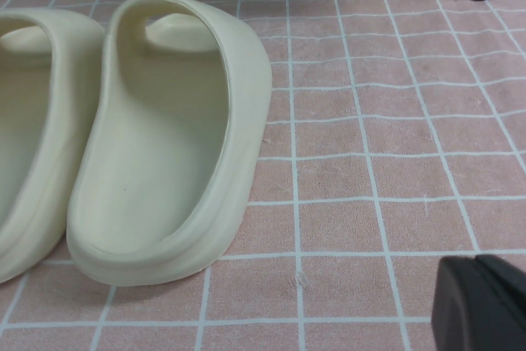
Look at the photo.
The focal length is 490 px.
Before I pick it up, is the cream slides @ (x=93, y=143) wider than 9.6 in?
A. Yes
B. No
B
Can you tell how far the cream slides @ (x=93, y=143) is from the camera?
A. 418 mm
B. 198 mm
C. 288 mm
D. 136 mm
C
